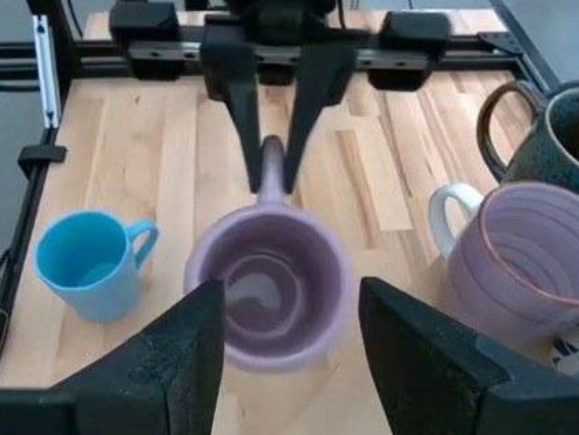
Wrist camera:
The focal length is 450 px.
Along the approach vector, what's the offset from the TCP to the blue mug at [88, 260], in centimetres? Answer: Something like 34.2 cm.
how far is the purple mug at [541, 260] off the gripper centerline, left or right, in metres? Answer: 0.189 m right, approximately.
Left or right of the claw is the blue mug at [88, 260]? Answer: Left, no doubt.
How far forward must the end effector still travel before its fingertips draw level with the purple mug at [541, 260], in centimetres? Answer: That'd be 18.3 cm.
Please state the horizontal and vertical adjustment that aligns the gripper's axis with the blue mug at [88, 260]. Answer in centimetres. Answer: It's 19.3 cm left and 16.0 cm down.
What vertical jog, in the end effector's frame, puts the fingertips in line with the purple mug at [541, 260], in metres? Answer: The gripper should go 0.081 m down.
